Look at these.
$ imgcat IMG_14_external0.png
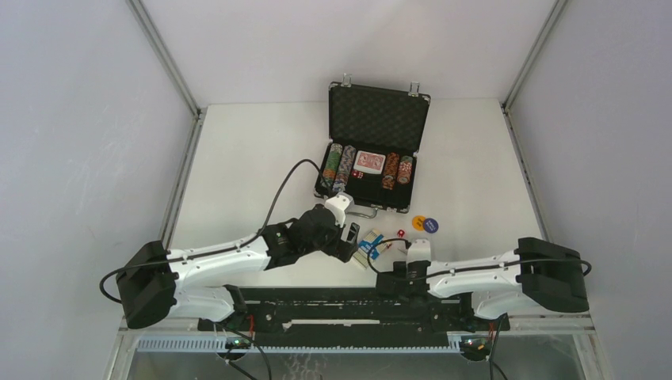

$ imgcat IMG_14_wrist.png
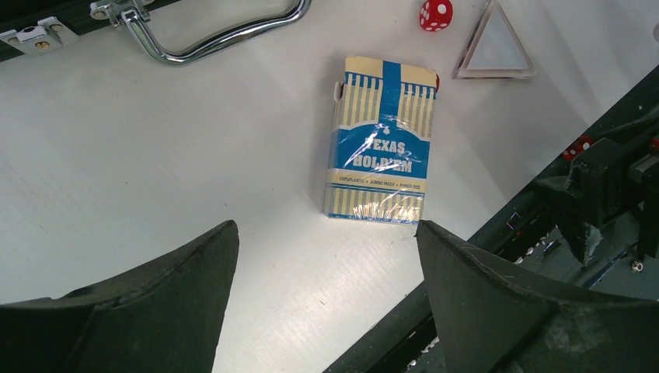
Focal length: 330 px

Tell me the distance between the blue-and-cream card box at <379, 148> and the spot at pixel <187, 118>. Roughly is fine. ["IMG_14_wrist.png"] roughly 0.13 m
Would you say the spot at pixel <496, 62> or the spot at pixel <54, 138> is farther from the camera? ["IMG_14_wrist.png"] the spot at pixel <496, 62>
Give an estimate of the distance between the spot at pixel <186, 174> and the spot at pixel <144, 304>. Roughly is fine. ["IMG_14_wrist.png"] roughly 0.16 m
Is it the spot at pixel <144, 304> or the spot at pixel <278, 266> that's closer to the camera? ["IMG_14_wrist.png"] the spot at pixel <144, 304>
